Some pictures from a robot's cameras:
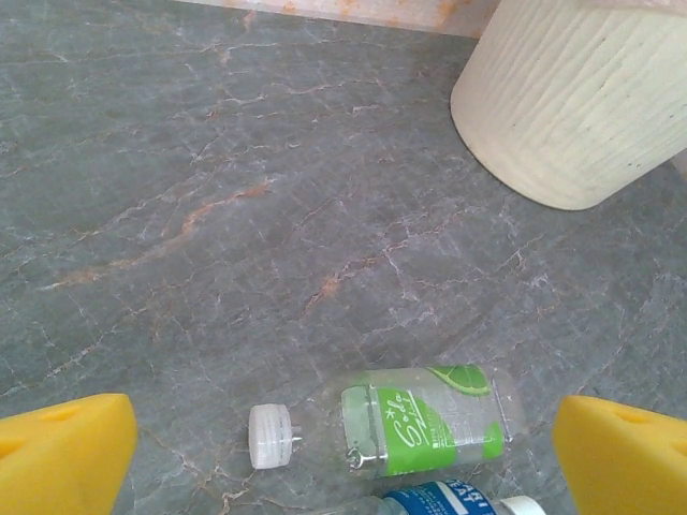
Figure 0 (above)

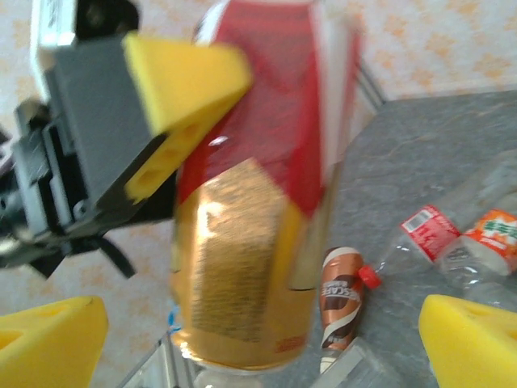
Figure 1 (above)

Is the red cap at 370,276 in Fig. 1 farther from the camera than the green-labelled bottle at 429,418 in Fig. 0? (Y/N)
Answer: Y
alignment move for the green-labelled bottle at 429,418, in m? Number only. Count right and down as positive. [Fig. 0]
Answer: [+0.047, +0.106]
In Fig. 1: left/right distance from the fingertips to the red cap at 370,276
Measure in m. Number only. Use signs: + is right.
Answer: +0.140
